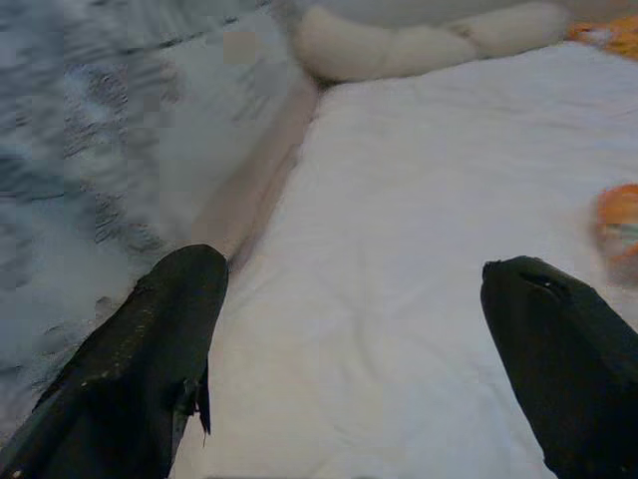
Query: What distance is the spot at (62, 286) from the camera at?
Result: 297 mm
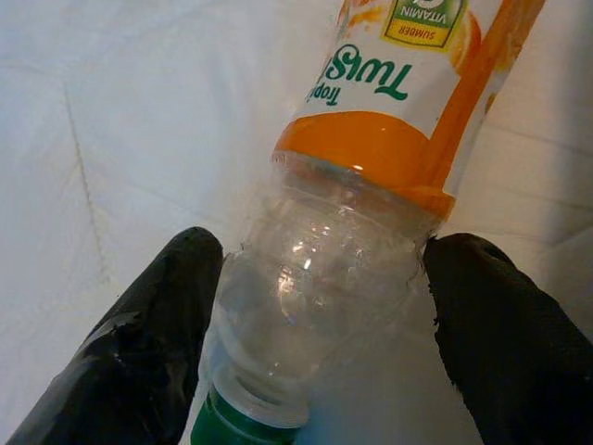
Query: What distance is the spot at (147, 187) from the camera at?
Result: 130 mm
